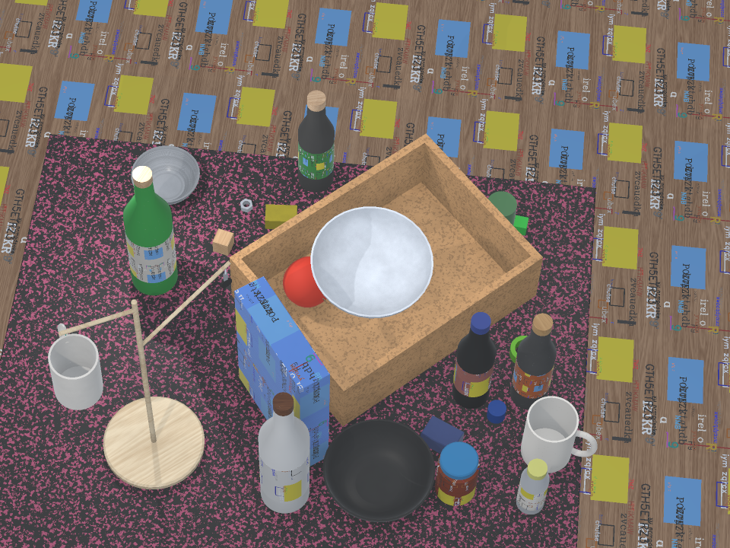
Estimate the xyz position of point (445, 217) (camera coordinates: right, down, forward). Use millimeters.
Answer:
(135, -95, 3466)

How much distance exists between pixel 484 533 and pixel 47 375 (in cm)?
74.1

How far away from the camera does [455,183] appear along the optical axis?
11.116ft

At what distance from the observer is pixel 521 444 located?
3.246 m

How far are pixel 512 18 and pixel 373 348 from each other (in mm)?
1454

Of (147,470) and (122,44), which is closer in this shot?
(147,470)

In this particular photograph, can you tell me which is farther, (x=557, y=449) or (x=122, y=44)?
(x=122, y=44)

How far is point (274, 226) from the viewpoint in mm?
3441

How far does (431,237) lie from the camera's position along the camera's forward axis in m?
3.445

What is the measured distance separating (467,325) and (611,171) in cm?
117.5

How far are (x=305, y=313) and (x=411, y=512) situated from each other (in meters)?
0.412

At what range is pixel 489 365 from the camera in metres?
3.176

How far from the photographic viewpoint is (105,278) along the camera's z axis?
3.392 meters

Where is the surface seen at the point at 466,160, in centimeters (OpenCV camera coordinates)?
(21.5, -24.0, 437.6)

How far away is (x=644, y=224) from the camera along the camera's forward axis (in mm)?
4305

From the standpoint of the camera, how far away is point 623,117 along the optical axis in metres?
4.444

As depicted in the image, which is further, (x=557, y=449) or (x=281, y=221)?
(x=281, y=221)
